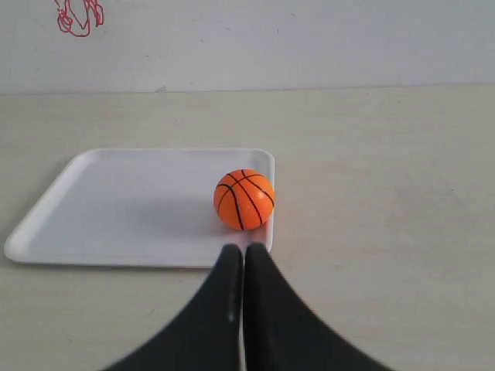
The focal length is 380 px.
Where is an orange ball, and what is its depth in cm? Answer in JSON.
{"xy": [244, 199], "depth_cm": 34.9}
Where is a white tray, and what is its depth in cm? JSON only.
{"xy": [124, 209], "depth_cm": 42.6}
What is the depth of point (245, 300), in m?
0.10
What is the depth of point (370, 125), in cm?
53.0
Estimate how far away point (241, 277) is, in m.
0.10
